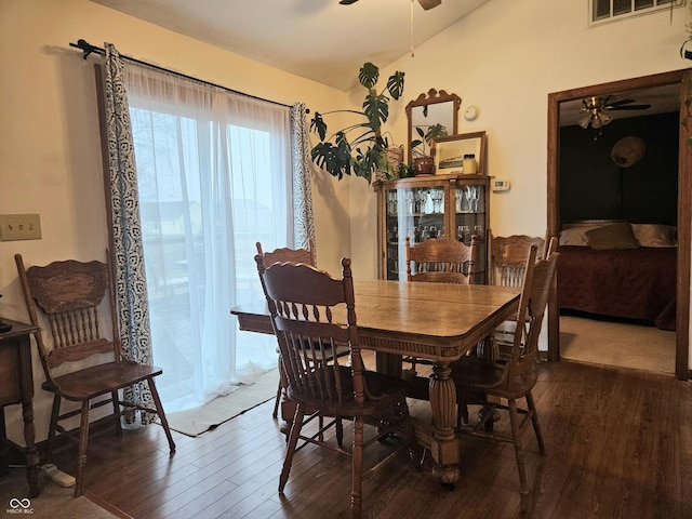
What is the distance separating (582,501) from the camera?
1852 millimetres

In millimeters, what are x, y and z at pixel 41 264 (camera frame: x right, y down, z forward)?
(-1562, 25, 2367)

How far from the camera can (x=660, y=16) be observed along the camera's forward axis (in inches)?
124

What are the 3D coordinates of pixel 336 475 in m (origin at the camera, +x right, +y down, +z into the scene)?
(-0.04, 0.98, 2.10)

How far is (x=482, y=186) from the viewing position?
390 cm

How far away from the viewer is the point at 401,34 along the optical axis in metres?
3.90

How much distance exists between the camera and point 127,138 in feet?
8.37

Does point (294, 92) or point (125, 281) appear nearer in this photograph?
point (125, 281)

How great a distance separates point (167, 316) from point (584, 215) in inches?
232

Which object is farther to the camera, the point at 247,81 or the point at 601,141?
the point at 601,141

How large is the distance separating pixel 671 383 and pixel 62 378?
372 centimetres

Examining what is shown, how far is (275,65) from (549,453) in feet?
11.1

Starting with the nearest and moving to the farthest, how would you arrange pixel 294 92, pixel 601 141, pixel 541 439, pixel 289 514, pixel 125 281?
1. pixel 289 514
2. pixel 541 439
3. pixel 125 281
4. pixel 294 92
5. pixel 601 141

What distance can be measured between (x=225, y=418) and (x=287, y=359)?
1104mm

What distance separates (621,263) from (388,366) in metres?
3.41

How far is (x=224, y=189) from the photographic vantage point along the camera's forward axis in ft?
10.7

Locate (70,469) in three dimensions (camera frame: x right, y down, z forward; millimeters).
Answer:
(-1333, 1019, 2234)

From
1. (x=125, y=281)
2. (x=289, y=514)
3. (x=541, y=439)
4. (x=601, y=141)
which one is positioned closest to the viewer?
(x=289, y=514)

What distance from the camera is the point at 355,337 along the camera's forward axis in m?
1.69

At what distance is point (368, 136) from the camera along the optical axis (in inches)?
179

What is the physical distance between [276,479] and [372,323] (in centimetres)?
90

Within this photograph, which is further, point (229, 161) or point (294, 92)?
point (294, 92)

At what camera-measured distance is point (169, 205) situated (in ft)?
9.48
